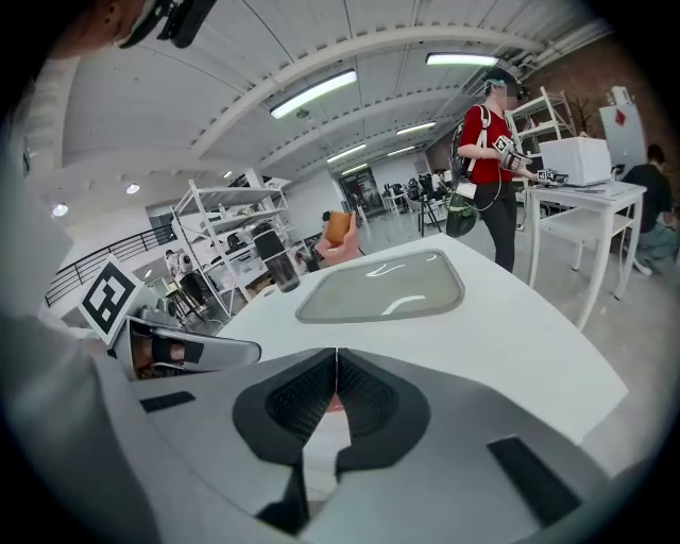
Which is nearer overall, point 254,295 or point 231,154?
point 254,295

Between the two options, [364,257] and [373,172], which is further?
[373,172]

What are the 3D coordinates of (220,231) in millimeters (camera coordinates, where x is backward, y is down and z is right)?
(-1937, -536, -1660)

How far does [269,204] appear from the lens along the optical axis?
10.620 feet

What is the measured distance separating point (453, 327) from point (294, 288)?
1.647ft

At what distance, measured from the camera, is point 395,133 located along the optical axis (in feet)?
12.77

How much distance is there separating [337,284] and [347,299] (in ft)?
0.33

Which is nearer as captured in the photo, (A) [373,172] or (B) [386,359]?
(B) [386,359]

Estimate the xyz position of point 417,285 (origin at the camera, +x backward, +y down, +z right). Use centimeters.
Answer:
(-31.3, 3.4, 16.3)

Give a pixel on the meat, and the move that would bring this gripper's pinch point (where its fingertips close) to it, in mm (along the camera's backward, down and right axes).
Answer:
(336, 405), offset (-40, 98, 5)

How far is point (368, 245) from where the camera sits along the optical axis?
3.43m

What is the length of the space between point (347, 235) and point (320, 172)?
4.02m

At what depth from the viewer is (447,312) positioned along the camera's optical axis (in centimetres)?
21.9

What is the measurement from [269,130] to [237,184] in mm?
3794

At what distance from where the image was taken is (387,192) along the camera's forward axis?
517.1cm

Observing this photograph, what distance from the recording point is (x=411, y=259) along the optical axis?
42.3 centimetres

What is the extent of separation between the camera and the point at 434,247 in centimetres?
44.1

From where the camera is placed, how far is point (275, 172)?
13.177 ft
